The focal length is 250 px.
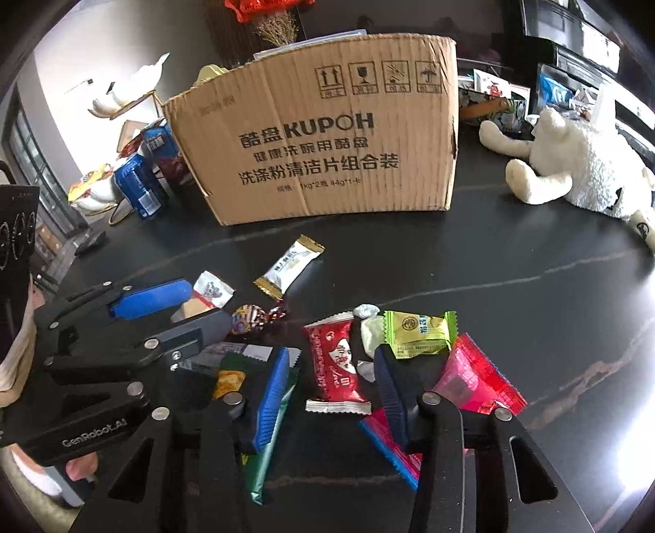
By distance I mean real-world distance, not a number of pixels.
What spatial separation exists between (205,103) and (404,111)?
143mm

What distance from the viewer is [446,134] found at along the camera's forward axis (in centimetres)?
14.2

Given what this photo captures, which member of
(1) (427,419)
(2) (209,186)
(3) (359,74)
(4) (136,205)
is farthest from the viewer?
(4) (136,205)

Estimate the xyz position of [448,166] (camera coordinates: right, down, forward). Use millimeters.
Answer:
(90, -89, 164)

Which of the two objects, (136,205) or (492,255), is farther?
(136,205)

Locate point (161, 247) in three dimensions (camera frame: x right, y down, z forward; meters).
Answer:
(-0.221, -0.046, 0.274)

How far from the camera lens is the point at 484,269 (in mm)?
167

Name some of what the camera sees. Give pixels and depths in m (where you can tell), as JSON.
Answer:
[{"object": "green wrapper", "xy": [270, 451], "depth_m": 0.118}, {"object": "pink packet", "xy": [471, 373], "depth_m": 0.109}, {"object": "blue-edged packet", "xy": [389, 451], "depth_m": 0.103}, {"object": "green packet", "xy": [418, 334], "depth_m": 0.140}, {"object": "red packet", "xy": [338, 369], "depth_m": 0.132}, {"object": "white plush toy", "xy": [573, 172]}]

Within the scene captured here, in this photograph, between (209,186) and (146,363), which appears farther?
(209,186)

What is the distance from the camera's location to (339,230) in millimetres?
219

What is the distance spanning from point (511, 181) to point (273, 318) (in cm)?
26.3

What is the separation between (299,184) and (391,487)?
0.739 ft

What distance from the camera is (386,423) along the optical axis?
11.3 centimetres

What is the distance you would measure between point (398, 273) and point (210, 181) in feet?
0.601

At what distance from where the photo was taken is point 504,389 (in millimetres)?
96

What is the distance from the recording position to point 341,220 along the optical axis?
0.225 metres

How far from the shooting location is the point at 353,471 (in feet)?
0.362

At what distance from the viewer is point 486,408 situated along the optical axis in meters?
0.091
